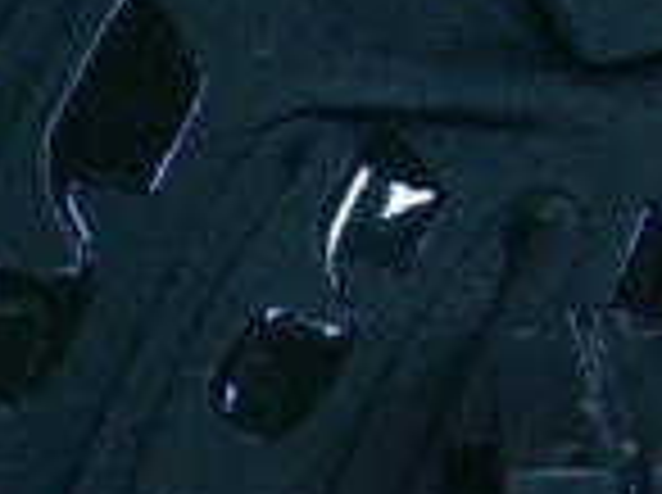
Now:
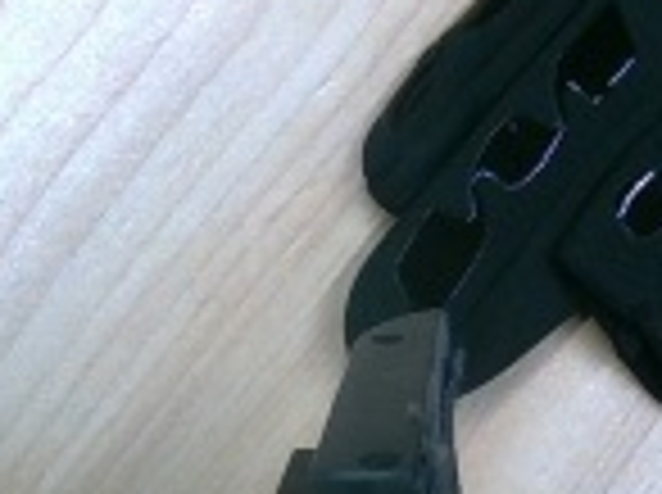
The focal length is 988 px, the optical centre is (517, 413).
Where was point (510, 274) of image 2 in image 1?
out of view
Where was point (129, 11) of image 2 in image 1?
out of view
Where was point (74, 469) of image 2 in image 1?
out of view
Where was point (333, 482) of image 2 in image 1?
on the gripper
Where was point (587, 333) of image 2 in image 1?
out of view
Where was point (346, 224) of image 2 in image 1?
out of view
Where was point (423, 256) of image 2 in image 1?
out of view
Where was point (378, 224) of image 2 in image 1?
out of view
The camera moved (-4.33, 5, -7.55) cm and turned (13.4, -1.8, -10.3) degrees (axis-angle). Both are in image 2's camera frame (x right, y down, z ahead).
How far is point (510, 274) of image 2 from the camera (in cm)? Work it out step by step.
In image 1: out of view, so can't triangulate
Depth by eye ≈ 16.4 cm
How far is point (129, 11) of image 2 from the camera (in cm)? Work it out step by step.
In image 1: out of view, so can't triangulate
Depth by eye ≈ 16.8 cm
